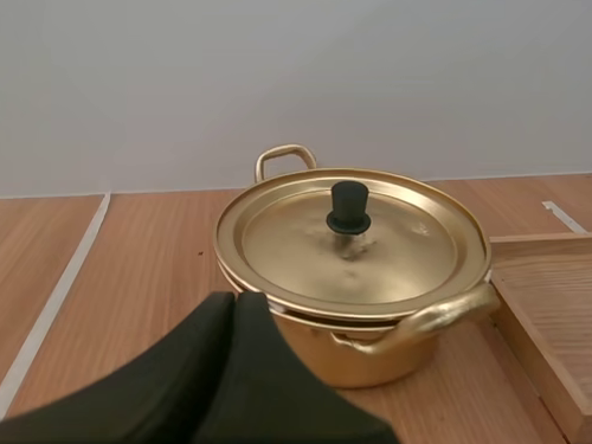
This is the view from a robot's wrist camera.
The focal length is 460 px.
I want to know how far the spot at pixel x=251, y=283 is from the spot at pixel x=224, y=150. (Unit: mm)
Roughly 256 mm.
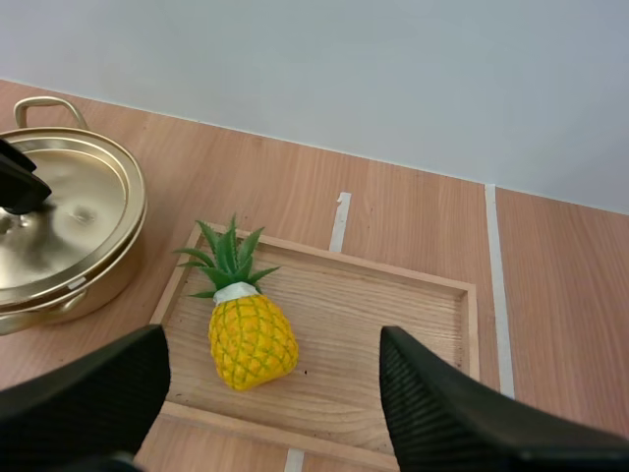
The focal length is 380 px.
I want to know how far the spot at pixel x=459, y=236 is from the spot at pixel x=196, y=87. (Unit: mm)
Roughly 325 mm.
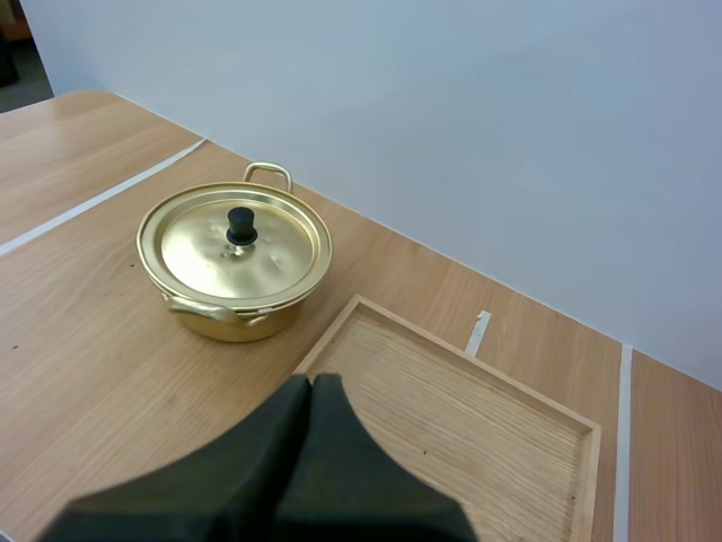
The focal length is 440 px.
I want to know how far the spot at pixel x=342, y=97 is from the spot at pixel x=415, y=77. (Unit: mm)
Roughly 94 mm.
